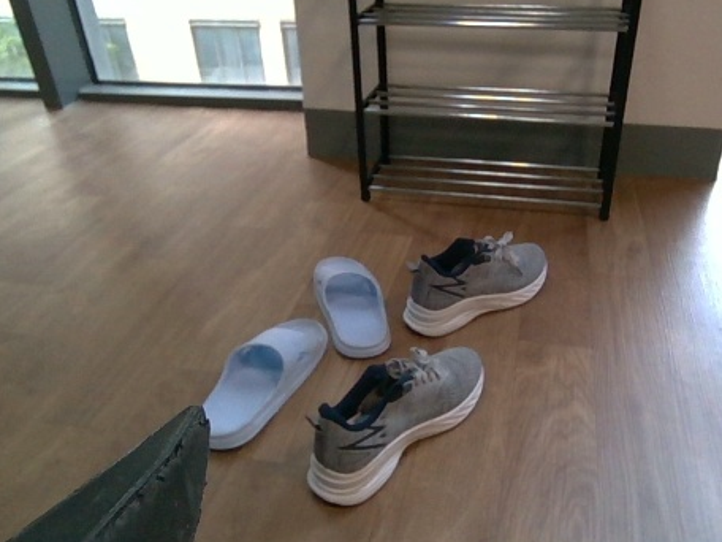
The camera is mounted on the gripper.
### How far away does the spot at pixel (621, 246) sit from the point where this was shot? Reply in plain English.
Along the camera's viewing axis, the spot at pixel (621, 246) is 110.2 cm out.

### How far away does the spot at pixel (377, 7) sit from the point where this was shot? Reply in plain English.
Along the camera's viewing axis, the spot at pixel (377, 7) is 136.8 cm out.

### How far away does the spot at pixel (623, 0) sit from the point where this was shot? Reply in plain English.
Along the camera's viewing axis, the spot at pixel (623, 0) is 123.3 cm out.

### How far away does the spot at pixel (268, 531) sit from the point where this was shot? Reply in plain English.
Along the camera's viewing axis, the spot at pixel (268, 531) is 66.5 cm out.

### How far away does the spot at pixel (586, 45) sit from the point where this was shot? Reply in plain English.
Along the camera's viewing axis, the spot at pixel (586, 45) is 131.1 cm out.

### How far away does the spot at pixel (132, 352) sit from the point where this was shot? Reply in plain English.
Along the camera's viewing axis, the spot at pixel (132, 352) is 94.3 cm out.

